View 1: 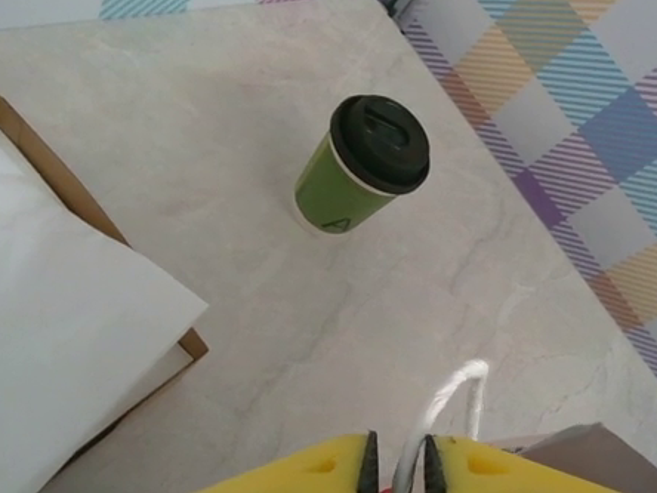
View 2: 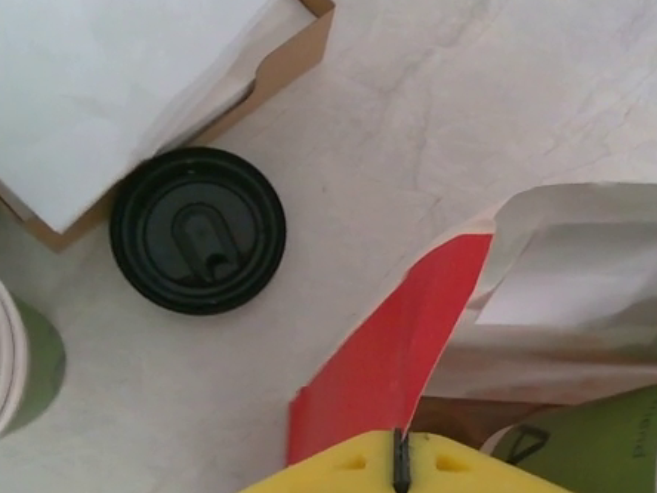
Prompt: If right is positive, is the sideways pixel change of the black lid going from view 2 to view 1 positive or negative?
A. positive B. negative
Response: A

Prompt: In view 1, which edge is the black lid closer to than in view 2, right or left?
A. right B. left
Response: A

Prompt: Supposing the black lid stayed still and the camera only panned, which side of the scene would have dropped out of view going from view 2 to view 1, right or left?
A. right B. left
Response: A

